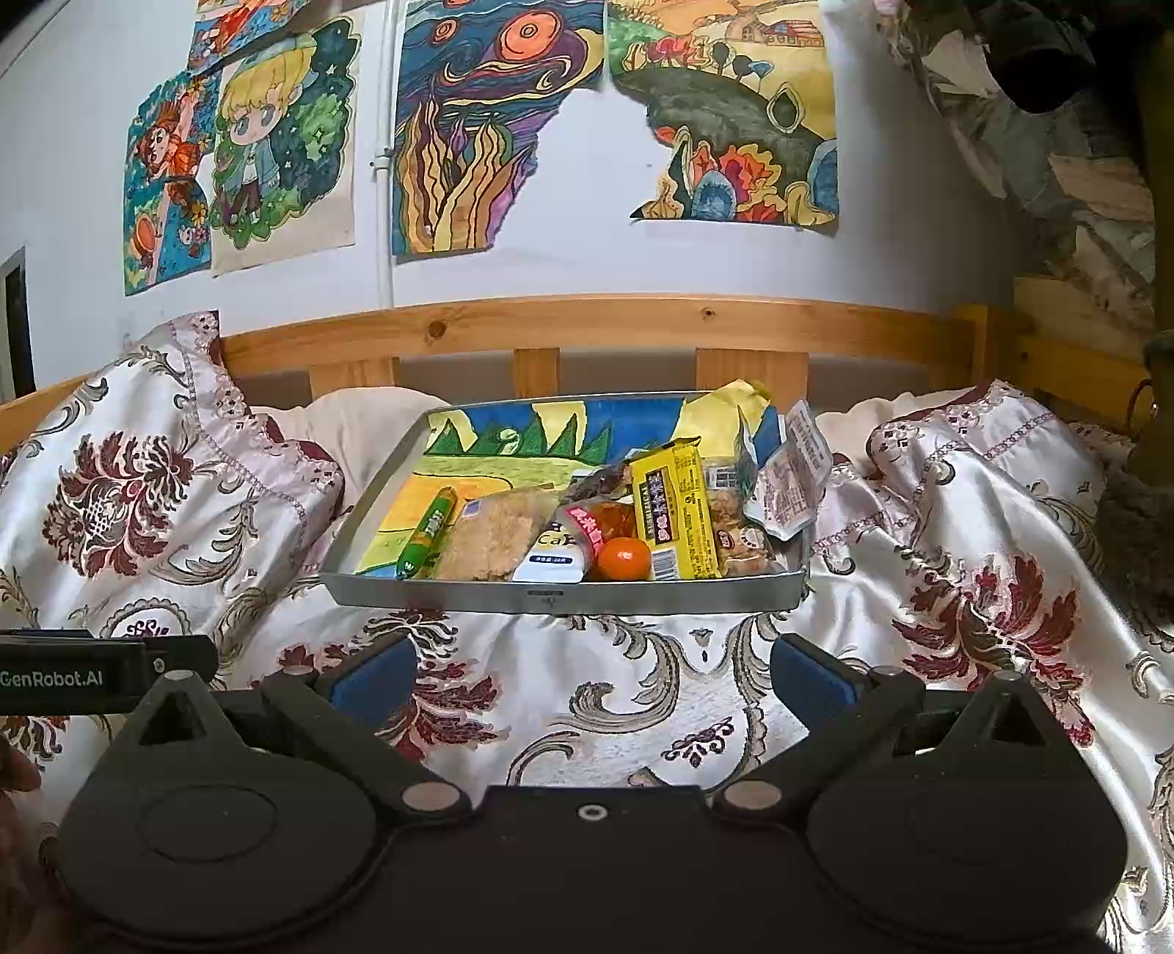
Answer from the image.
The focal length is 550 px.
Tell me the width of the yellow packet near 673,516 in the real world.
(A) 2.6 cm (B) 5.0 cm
(B)

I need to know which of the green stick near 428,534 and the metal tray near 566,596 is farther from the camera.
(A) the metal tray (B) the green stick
(B)

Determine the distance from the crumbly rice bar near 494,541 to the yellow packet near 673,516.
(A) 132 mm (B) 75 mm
(A)

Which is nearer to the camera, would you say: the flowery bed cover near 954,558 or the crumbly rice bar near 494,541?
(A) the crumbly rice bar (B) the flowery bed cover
(B)

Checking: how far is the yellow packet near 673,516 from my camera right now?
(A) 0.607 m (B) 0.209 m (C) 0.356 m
(C)

